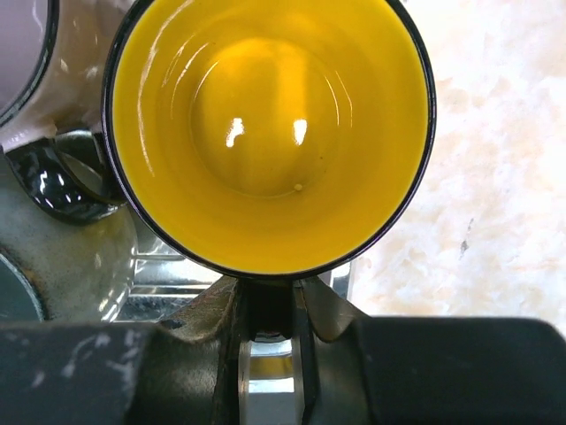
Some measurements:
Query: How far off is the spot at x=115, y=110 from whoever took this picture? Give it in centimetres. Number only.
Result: 9.1
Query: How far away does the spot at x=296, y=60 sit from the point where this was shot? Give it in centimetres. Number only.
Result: 12.5
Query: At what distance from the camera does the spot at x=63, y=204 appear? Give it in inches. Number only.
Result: 4.4
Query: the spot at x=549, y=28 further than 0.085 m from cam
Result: Yep
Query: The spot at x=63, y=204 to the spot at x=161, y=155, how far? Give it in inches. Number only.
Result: 1.4
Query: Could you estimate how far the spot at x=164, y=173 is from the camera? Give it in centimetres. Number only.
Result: 10.9
